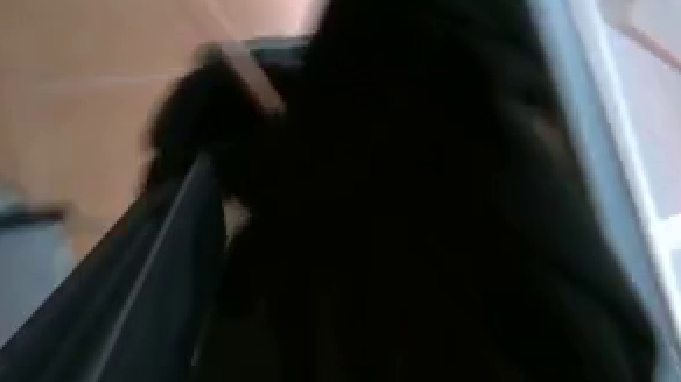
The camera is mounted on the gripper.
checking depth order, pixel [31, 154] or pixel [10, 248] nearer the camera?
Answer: pixel [10, 248]
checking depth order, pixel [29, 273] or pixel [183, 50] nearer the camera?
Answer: pixel [29, 273]
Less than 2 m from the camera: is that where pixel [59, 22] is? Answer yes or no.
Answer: Yes.
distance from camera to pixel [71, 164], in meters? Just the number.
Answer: 1.23
